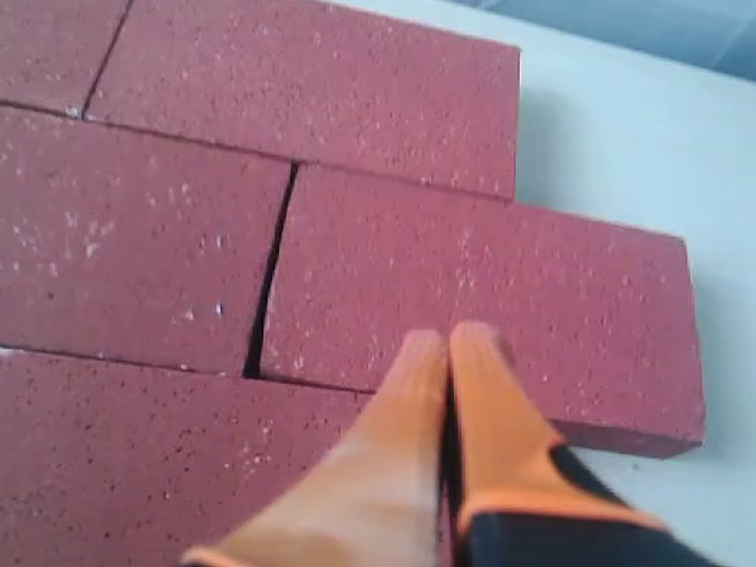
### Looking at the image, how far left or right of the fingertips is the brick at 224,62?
13.0cm to the left.

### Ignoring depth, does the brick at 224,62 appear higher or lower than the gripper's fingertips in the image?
Higher.

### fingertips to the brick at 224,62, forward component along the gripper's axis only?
31.0cm.

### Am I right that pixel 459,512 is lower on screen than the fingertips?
Yes.

